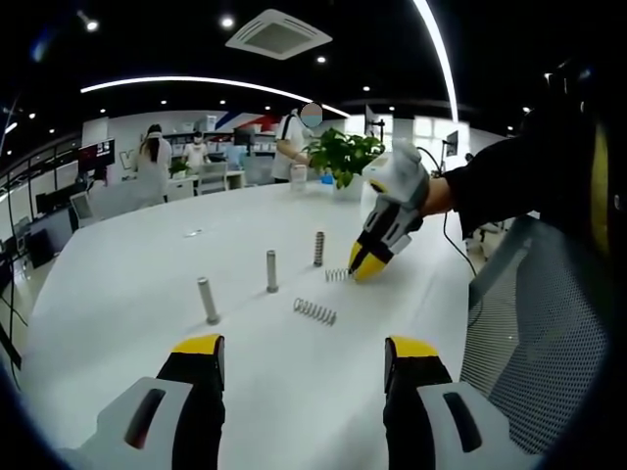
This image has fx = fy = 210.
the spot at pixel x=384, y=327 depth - 21.4 cm
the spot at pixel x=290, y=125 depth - 149.1 cm
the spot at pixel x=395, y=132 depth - 443.0 cm
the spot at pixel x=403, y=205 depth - 25.6 cm
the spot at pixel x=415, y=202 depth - 24.2 cm
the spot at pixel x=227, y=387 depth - 13.7 cm
